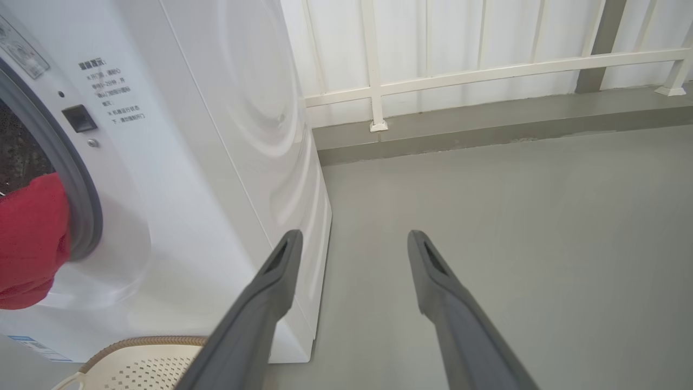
Operator: Which of point [464, 64] and point [358, 196] is at the greater distance from the camera?
Robot: Point [464, 64]
Operator: Which of the white railing located at [486, 70] and point [588, 281] is at the greater distance from the camera?
Robot: The white railing located at [486, 70]
Operator: Which of point [573, 190] and point [438, 117] is at the greater distance from the camera?
Robot: Point [438, 117]
Operator: Which of point [303, 307] and point [360, 207] is at the greater distance from the camera?
Robot: Point [360, 207]
Operator: How far does point [573, 190] sit from the white railing located at [486, 70]?
Robot: Approx. 58.1 centimeters
Operator: Measure the straight-line distance from point [438, 117] to point [464, 64].
Robot: Approx. 22.0 centimeters
Operator: Estimate, in the real 3D scene, the distance from point [588, 281] to point [360, 207].
Robot: Approx. 58.5 centimeters
